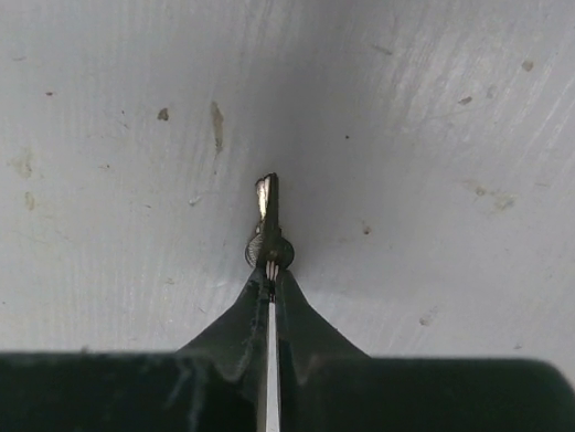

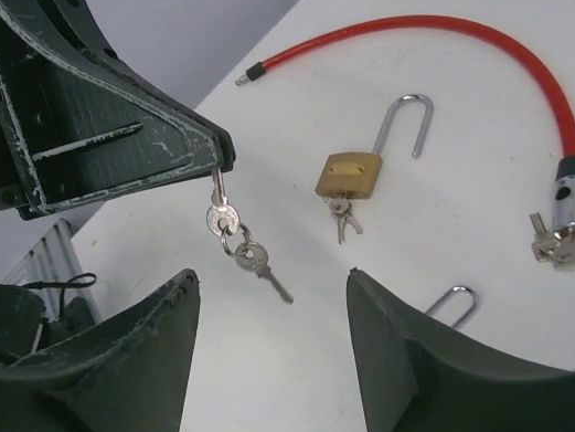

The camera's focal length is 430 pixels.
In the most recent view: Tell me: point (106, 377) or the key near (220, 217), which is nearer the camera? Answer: Point (106, 377) is closest.
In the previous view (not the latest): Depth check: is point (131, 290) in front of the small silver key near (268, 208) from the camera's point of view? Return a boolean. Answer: False
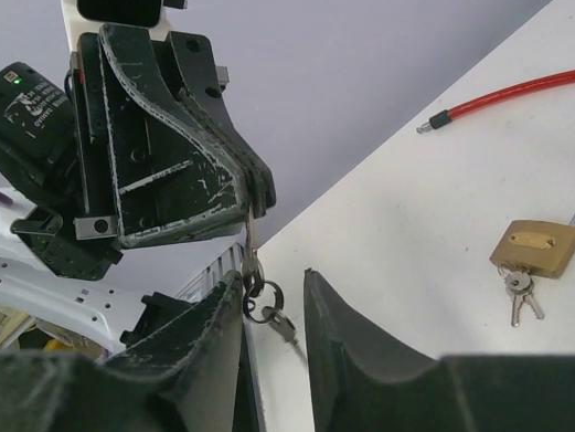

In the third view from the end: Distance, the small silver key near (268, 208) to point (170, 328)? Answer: About 6.8cm, straight-line.
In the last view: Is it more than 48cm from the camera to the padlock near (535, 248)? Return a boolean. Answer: False
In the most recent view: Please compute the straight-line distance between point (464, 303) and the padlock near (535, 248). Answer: I'd say 7.5cm.
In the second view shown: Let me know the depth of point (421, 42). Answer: Point (421, 42) sits about 48.9cm away.
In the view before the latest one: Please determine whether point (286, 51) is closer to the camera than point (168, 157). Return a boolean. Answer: False
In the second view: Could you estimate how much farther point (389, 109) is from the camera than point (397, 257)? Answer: It's 8.9cm farther away.
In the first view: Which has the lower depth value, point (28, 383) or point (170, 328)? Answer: Point (28, 383), by the look of it.
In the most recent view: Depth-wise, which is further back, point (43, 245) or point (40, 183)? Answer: It would be point (43, 245).
